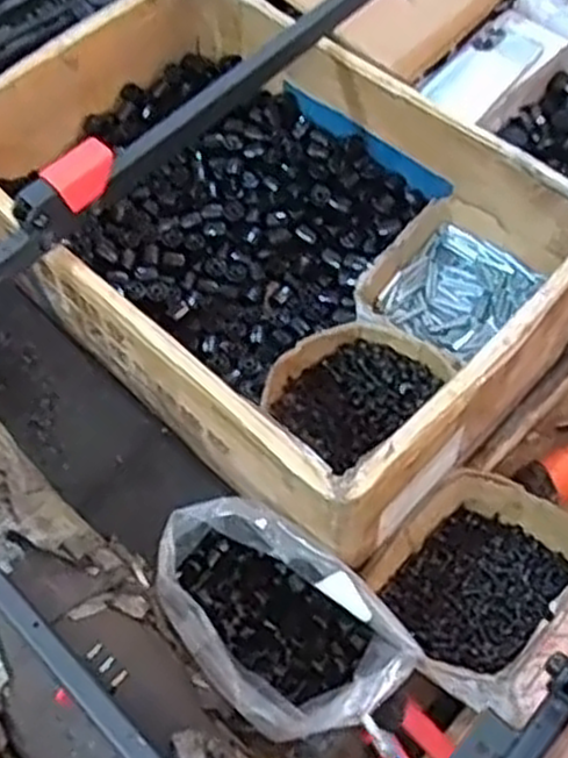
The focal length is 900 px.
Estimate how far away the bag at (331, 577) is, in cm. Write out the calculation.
Endpoints: (171, 513), (370, 714)
Actual span ≈ 21.0 cm
Span in the image = √((370 − 171)² + (714 − 513)²) = 283 px
Depth = focal length × actual span / span in the image = 900 × 21.0 / 283 = 66.8 cm
